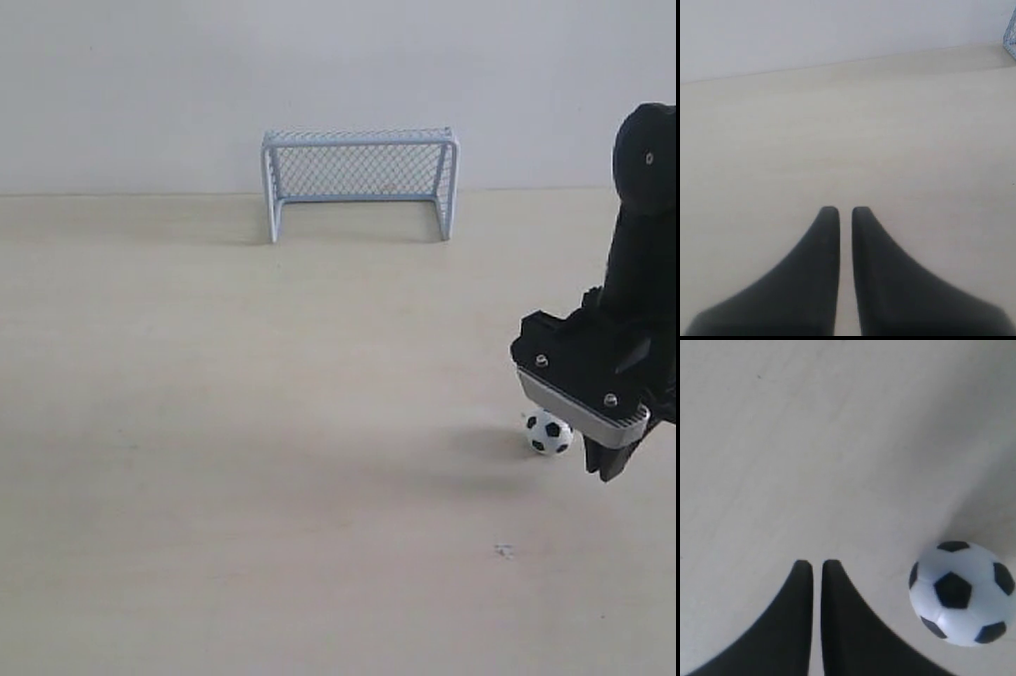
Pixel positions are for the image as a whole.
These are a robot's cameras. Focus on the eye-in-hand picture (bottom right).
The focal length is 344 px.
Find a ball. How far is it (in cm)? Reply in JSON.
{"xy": [960, 594], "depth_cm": 11.0}
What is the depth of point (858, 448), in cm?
13.5
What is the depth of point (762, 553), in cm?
15.0
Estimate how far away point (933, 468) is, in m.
0.133
